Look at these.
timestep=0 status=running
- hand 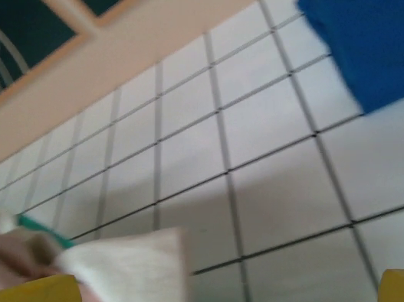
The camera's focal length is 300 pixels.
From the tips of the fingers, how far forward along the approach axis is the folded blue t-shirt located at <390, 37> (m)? 0.24
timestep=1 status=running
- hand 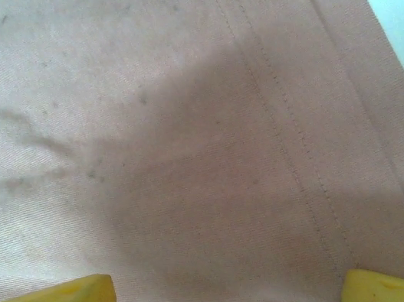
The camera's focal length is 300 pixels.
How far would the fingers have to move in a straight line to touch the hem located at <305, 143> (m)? 0.05
